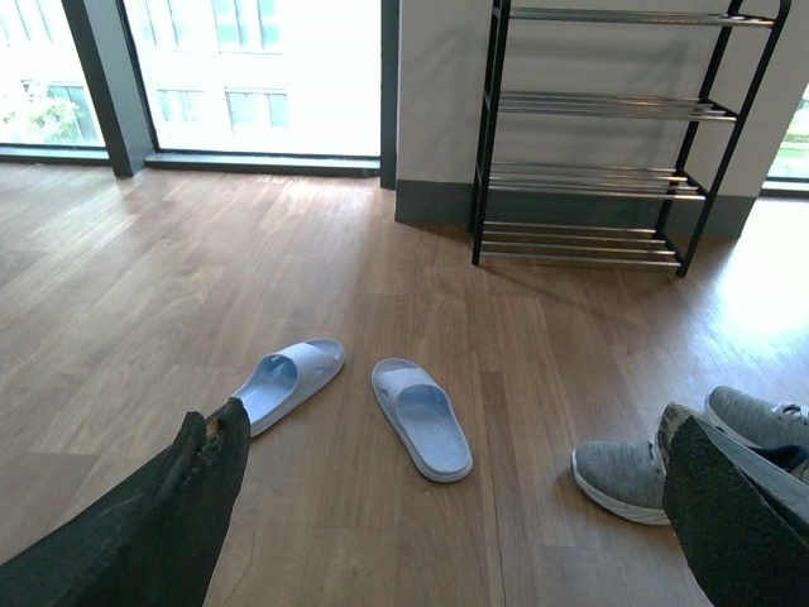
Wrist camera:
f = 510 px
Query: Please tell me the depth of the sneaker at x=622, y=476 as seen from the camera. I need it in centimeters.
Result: 64 cm
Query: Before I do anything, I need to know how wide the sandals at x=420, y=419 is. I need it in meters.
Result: 0.09 m
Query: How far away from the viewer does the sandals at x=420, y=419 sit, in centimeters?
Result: 74 cm
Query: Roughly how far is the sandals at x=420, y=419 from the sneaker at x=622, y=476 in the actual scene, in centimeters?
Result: 28 cm
